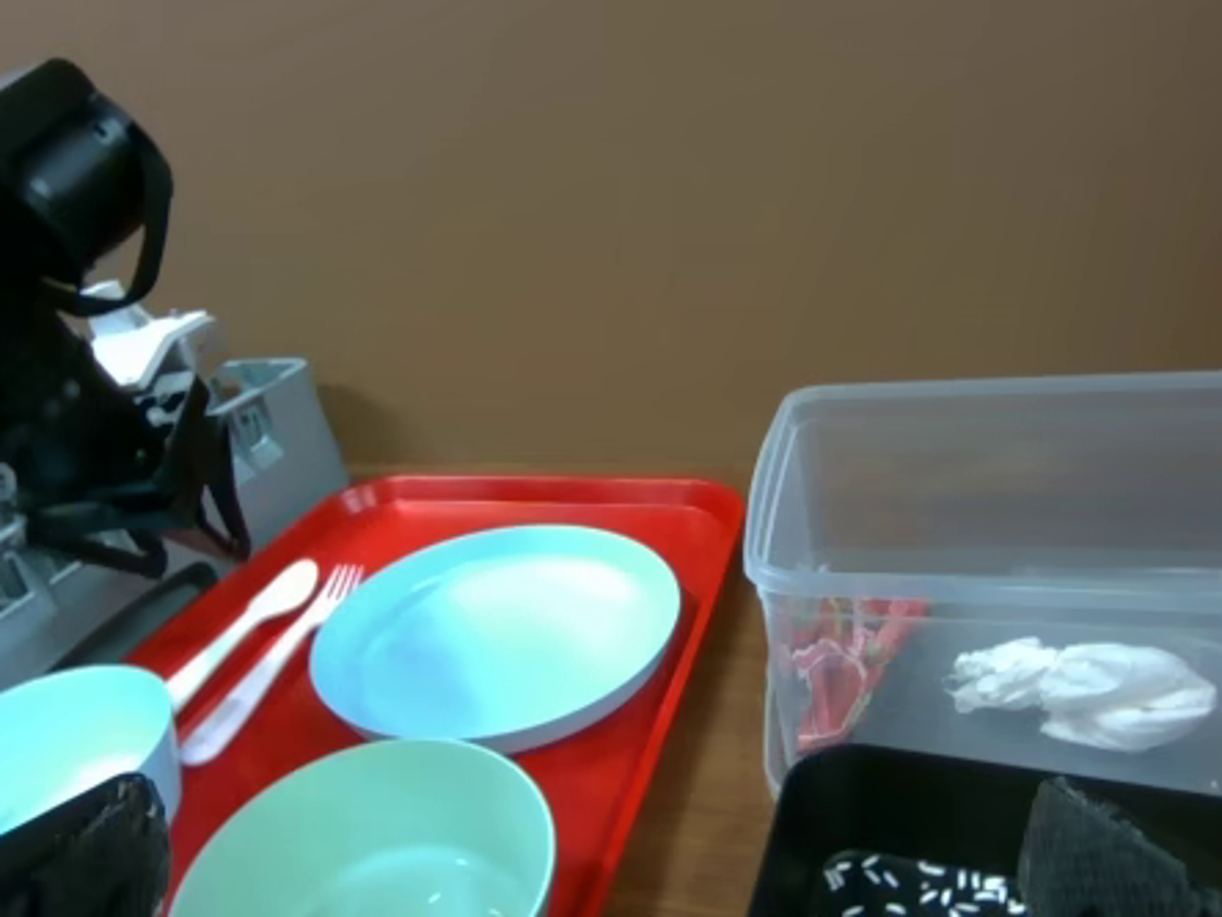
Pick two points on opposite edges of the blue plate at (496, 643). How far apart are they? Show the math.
Physical size ≈ 17.7 cm
Edge pixels: (317, 640), (667, 640)
Apparent size = 667 - 317 = 350 px
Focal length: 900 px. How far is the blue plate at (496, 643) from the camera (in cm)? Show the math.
Depth = focal length × physical size / apparent size = 900 × 17.7 / 350 = 45.5 cm
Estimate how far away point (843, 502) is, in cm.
45.9
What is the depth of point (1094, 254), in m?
0.51
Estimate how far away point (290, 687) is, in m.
0.45
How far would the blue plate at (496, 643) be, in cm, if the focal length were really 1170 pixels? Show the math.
Depth = focal length × physical size / apparent size = 1170 × 17.7 / 350 = 59.2 cm
